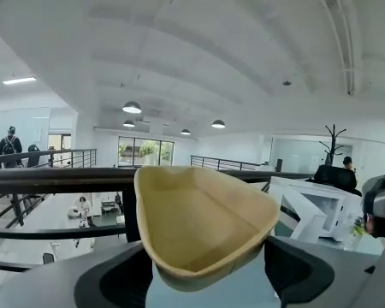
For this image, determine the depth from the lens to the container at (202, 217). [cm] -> 11.4 centimetres
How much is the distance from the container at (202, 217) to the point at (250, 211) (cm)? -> 4.6 centimetres
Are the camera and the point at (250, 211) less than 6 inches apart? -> yes
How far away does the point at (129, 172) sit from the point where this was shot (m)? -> 0.428 metres
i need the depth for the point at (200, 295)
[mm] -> 198 millimetres
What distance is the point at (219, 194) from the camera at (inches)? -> 5.0 inches
